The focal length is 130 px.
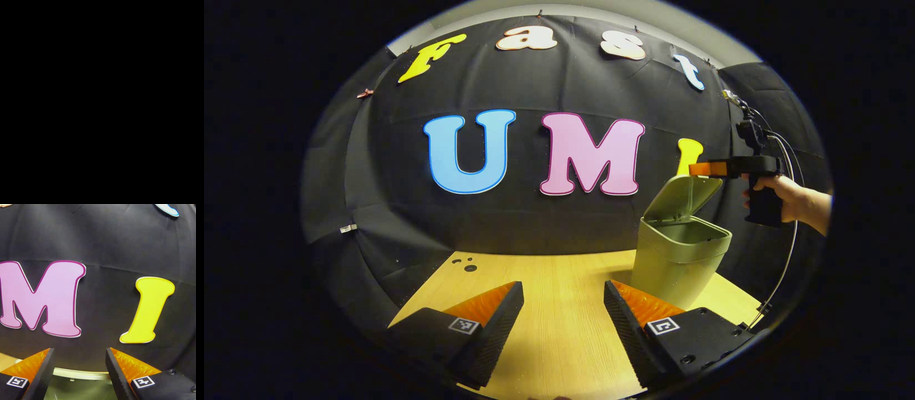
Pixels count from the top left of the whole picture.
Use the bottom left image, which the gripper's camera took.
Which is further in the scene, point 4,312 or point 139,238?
point 4,312

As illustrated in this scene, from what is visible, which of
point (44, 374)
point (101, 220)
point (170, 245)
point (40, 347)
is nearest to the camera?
point (44, 374)

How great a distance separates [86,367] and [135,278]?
1.590ft

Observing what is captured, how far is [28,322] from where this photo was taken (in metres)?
0.391

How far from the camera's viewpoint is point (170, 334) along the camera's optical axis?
45.4cm

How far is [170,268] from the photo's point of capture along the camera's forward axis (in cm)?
36.1

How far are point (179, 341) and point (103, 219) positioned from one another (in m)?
0.661

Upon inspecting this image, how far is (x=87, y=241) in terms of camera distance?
327 millimetres

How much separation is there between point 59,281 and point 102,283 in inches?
5.00

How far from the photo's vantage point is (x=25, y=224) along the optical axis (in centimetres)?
28.8

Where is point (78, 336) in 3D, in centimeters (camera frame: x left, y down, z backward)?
(6.5, 14.3, -42.4)

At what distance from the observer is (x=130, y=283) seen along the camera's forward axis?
1.204 ft

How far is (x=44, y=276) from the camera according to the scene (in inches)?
13.48

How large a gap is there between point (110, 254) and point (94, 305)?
18.4 cm

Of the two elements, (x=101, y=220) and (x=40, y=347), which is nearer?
(x=101, y=220)

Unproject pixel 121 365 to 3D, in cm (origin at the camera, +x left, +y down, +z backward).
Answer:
(-2.5, 6.9, -10.3)

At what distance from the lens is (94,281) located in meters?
0.360
